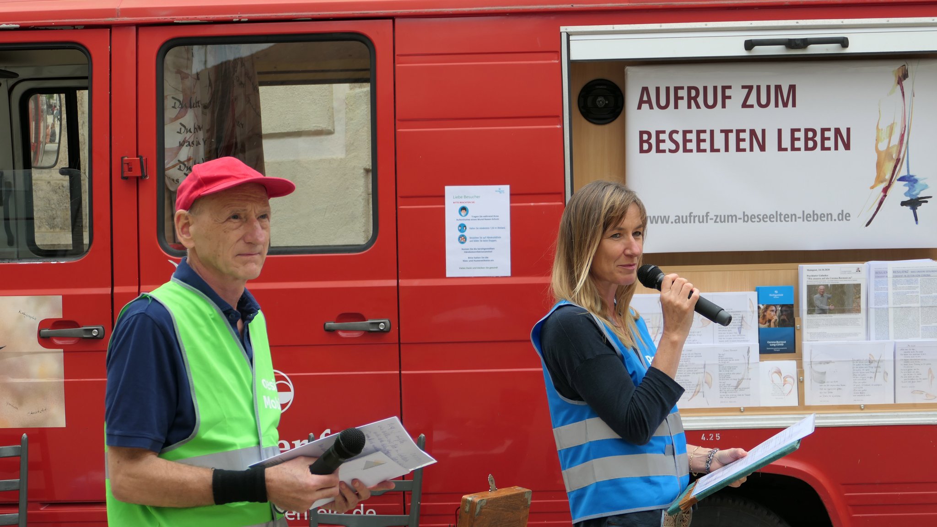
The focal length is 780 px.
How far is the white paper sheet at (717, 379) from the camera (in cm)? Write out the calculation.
Edges: (675, 377), (758, 377)
Physical span ≈ 32.3 cm
Span in the image = 758 - 675 = 83 px
Depth = focal length × physical span / span in the image = 780 × 32.3 / 83 = 303.5 cm
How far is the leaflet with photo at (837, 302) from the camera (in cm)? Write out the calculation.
Edges: (832, 264), (832, 341)
Physical span ≈ 29.9 cm
Span in the image = 341 - 264 = 77 px
Depth = focal length × physical span / span in the image = 780 × 29.9 / 77 = 302.9 cm
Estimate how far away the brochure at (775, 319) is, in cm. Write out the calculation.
Edges: (774, 285), (777, 353)
Physical span ≈ 26.6 cm
Span in the image = √((777 - 774)² + (353 - 285)²) = 68 px
Depth = focal length × physical span / span in the image = 780 × 26.6 / 68 = 305.1 cm
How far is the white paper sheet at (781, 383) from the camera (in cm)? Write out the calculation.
Edges: (778, 360), (778, 406)
Physical span ≈ 17.8 cm
Span in the image = 406 - 360 = 46 px
Depth = focal length × physical span / span in the image = 780 × 17.8 / 46 = 301.8 cm
